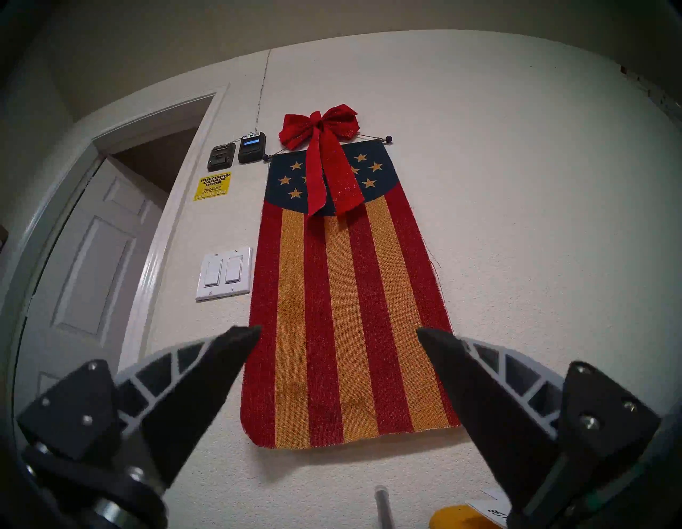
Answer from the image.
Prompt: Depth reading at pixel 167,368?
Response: 7.2 cm

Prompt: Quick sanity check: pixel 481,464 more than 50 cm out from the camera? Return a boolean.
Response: false

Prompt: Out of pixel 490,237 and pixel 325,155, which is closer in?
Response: pixel 490,237

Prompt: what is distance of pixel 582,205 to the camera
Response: 53.5 cm

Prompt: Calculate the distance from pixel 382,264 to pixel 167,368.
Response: 44.7 cm

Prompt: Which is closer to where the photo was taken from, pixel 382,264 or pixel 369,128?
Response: pixel 382,264

